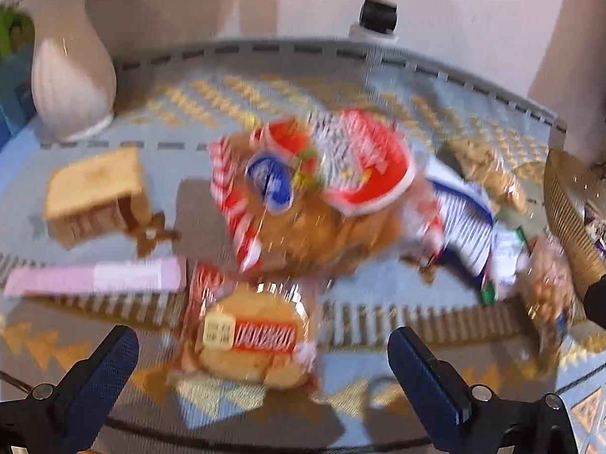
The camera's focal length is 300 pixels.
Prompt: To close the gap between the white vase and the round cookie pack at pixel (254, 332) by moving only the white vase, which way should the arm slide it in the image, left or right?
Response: right

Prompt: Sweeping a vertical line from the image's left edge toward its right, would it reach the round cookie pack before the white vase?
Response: no

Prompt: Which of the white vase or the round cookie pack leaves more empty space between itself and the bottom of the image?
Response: the white vase

